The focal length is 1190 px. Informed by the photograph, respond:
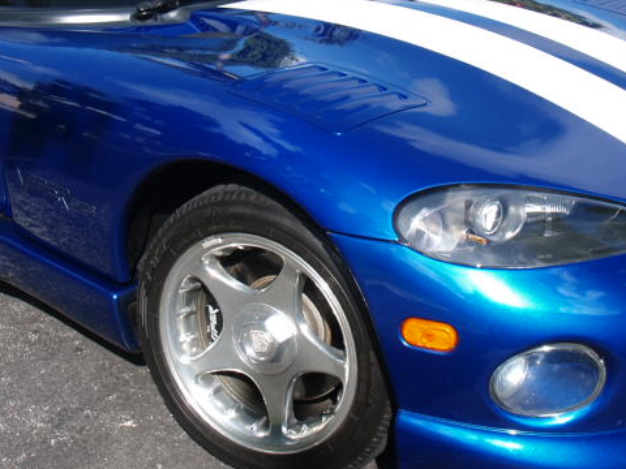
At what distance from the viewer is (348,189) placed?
244 cm

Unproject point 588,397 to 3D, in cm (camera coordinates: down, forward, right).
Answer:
(32, 242, 55)

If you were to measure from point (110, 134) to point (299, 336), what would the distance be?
686 millimetres

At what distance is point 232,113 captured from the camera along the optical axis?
2.66 meters

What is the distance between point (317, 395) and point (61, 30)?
1.25 m

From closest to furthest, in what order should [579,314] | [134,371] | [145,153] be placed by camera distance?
[579,314] → [145,153] → [134,371]

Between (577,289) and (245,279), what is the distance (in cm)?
81

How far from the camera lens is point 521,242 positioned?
240 cm

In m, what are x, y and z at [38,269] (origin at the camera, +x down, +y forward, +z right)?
(0.09, 3.20, -0.74)

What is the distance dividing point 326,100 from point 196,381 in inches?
29.9

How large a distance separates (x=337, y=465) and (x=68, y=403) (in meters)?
0.89

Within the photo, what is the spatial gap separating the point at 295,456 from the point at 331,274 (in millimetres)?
478

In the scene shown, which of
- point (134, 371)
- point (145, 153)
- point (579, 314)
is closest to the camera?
point (579, 314)

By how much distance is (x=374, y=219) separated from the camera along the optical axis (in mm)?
2405

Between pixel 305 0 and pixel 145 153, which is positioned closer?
pixel 145 153

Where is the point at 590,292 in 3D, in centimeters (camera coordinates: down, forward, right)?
(11, 235, 54)

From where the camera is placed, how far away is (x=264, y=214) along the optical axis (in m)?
2.57

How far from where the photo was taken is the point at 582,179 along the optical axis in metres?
2.53

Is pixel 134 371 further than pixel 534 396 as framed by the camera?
Yes

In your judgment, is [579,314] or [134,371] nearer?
[579,314]

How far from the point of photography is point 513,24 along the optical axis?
11.1 ft

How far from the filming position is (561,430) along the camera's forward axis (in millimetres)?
2421

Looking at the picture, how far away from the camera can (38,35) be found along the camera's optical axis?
3.21 m
